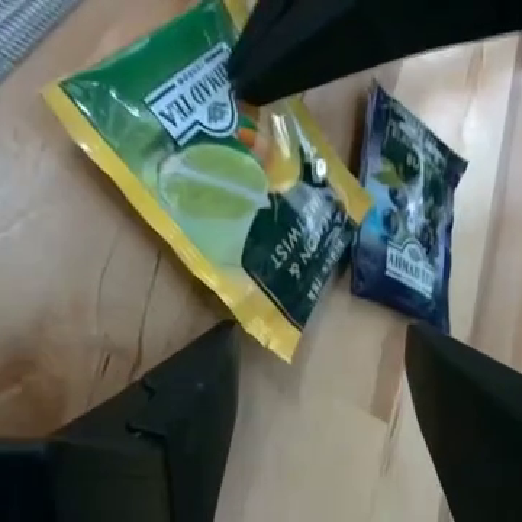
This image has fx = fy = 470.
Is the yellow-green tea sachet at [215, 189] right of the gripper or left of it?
Left
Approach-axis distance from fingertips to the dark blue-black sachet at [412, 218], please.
0.059 meters
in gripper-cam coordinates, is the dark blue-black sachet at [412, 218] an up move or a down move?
Up
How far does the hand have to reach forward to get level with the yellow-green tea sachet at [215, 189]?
0.009 meters
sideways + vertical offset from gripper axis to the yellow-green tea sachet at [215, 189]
0.027 meters to the left and 0.035 meters up
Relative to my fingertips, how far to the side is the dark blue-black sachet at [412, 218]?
0.031 meters to the right
